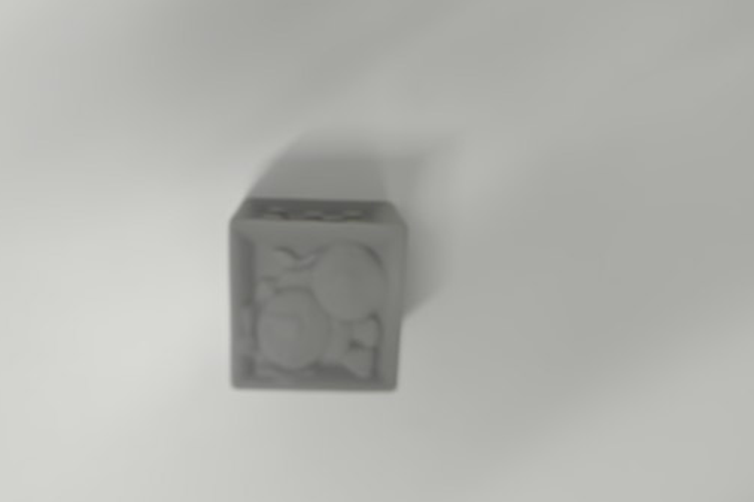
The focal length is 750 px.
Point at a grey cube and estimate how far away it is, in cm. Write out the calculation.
Position in the image: (318, 265)
Edges: (231, 292), (403, 296)
Size in the image = sqrt((403 - 231)**2 + (296 - 292)**2) = 172 px
Physical size ~ 5.3 cm
Distance = focal length * physical size / size in the image = 750 * 5.3 / 172 = 23.1 cm
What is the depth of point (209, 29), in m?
0.258
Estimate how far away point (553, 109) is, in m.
0.264
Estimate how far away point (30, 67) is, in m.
0.263
